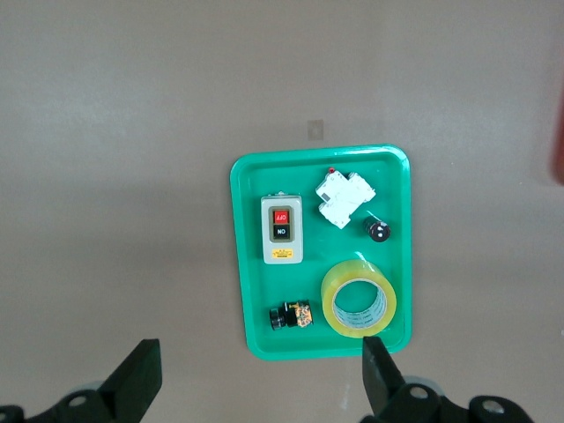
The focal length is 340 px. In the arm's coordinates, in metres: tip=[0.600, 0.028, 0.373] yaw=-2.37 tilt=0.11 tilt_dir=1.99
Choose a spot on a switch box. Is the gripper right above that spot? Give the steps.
Switch box: at (280, 211)
Going straight down, the gripper lands at: (285, 216)
Offset right in the image ≈ -0.006 m
Offset up in the image ≈ 0.008 m
Image right, in the arm's axes = (cos(yaw), sin(yaw)) = (cos(-2.37), sin(-2.37)) = (-0.717, -0.697)
Image up, in the arm's axes = (-sin(yaw), cos(yaw)) = (0.697, -0.717)
Move = offset right * image right + offset up * image up = -0.006 * (-0.717, -0.697) + 0.008 * (0.697, -0.717) = (0.010, -0.002) m
New position = tip + move = (0.600, 0.028) + (0.010, -0.002) = (0.610, 0.026) m
Distance to move = sqrt(0.010^2 + (-0.002)^2) = 0.010 m
Lined up (within 0.02 m)? 0.010 < 0.02, so yes
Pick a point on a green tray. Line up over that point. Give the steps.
Green tray: at (291, 172)
Going straight down, the gripper lands at: (285, 216)
Offset right in the image ≈ 0.008 m
Offset up in the image ≈ 0.059 m
Image right, in the arm's axes = (cos(yaw), sin(yaw)) = (cos(-2.37), sin(-2.37)) = (-0.717, -0.697)
Image up, in the arm's axes = (-sin(yaw), cos(yaw)) = (0.697, -0.717)
Move = offset right * image right + offset up * image up = 0.008 * (-0.717, -0.697) + 0.059 * (0.697, -0.717) = (0.035, -0.048) m
New position = tip + move = (0.600, 0.028) + (0.035, -0.048) = (0.635, -0.020) m
Distance to move = sqrt(0.035^2 + (-0.048)^2) = 0.059 m
Already lined up (within 0.02 m)? 0.059 >= 0.02, so no
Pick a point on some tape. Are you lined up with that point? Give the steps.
Tape: at (367, 322)
Going straight down, the gripper lands at: (285, 216)
Offset right in the image ≈ 0.123 m
Offset up in the image ≈ -0.174 m
Image right, in the arm's axes = (cos(yaw), sin(yaw)) = (cos(-2.37), sin(-2.37)) = (-0.717, -0.697)
Image up, in the arm's axes = (-sin(yaw), cos(yaw)) = (0.697, -0.717)
Move = offset right * image right + offset up * image up = 0.123 * (-0.717, -0.697) + (-0.174) * (0.697, -0.717) = (-0.209, 0.039) m
New position = tip + move = (0.600, 0.028) + (-0.209, 0.039) = (0.391, 0.067) m
Distance to move = sqrt((-0.209)^2 + 0.039^2) = 0.213 m
Lined up (within 0.02 m)? 0.213 >= 0.02, so no
